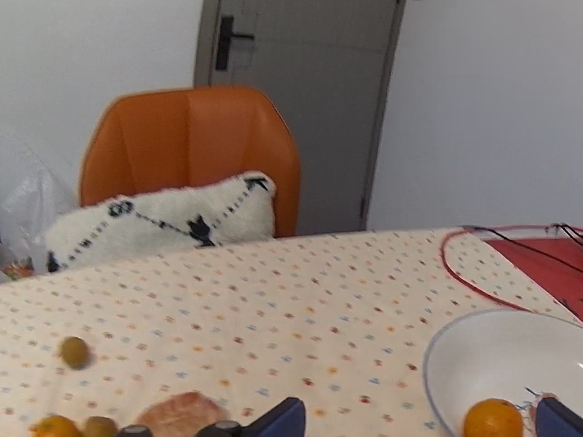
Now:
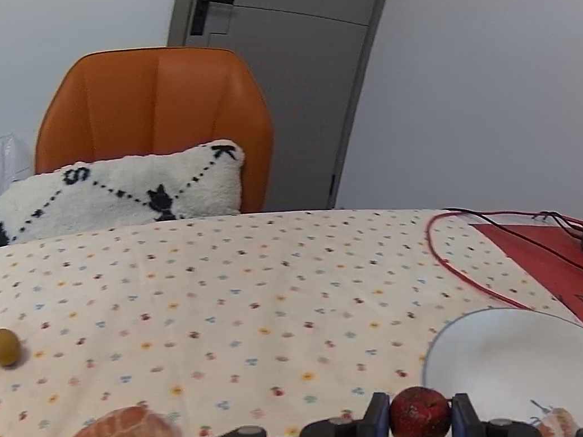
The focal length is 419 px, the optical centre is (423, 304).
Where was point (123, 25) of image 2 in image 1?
[149, 63]
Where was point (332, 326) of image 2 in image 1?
[354, 331]
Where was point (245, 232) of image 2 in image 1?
[278, 255]
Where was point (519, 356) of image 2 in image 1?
[515, 350]
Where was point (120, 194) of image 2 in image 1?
[162, 225]
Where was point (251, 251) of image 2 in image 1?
[285, 271]
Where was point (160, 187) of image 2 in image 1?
[199, 217]
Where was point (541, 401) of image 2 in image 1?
[534, 388]
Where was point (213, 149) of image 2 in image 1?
[246, 182]
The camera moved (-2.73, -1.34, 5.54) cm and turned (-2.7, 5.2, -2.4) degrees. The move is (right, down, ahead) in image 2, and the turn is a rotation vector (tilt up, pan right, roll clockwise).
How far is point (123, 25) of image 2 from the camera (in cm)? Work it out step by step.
Match in image 1: (149, 63)
Lens distortion: too large to triangulate
Estimated depth ~ 97.4 cm
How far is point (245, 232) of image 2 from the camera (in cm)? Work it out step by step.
Match in image 1: (278, 255)
Lens distortion: too large to triangulate
Estimated depth ~ 39.8 cm
